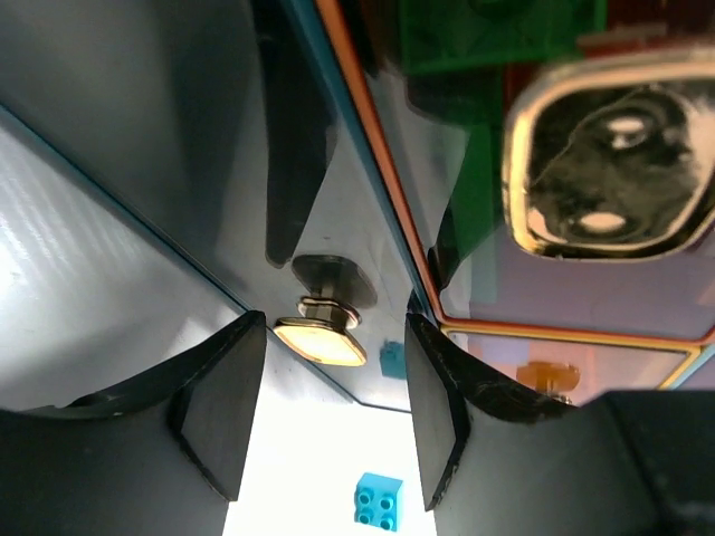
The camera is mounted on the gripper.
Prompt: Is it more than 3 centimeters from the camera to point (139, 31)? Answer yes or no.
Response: Yes.

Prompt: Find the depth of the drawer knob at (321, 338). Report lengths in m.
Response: It's about 0.150 meters away.

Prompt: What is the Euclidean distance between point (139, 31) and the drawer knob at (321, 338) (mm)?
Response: I'd say 107 millimeters.

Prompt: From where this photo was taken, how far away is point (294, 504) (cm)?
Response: It's 23.5 centimeters away.

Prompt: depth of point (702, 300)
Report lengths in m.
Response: Point (702, 300) sits about 0.095 meters away.

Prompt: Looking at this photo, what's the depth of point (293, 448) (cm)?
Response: 23.2 centimeters from the camera.

